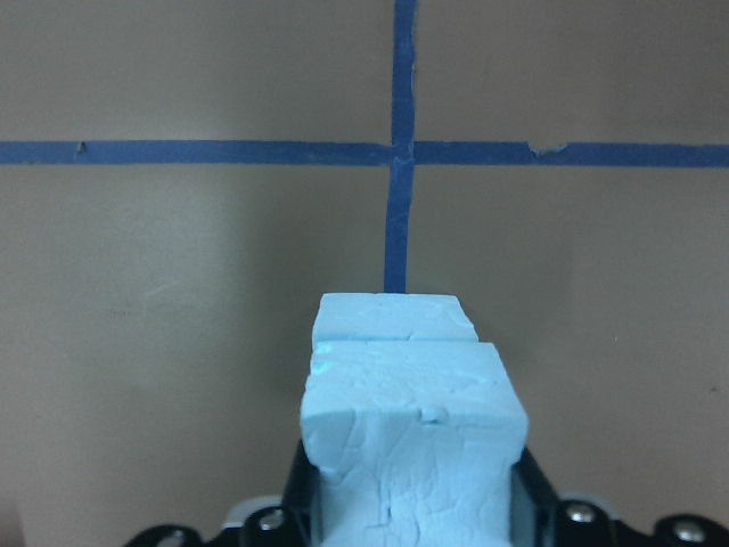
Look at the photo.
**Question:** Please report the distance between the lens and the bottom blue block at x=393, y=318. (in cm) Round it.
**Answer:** 21cm

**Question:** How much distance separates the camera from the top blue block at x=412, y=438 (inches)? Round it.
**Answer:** 6in

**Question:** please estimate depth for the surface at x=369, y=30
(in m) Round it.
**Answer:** 0.22m

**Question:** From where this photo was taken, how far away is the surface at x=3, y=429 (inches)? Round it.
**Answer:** 10in

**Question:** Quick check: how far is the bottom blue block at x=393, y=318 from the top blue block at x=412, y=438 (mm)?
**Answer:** 74mm

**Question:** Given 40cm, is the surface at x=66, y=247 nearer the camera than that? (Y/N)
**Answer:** Y

